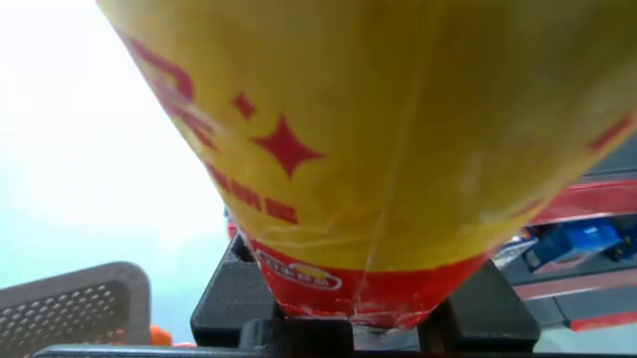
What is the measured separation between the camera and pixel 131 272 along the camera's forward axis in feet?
0.932

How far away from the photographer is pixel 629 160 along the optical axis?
30.4 centimetres

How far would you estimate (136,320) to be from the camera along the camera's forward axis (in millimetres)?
262

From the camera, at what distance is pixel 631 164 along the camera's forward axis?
0.987ft

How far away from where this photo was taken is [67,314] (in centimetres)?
28.2

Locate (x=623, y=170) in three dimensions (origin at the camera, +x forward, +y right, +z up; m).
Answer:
(0.296, 0.283, 0.012)

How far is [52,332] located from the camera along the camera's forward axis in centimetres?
29.2

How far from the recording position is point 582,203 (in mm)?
297

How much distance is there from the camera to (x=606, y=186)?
28.7 centimetres

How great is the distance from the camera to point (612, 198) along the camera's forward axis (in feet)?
0.971
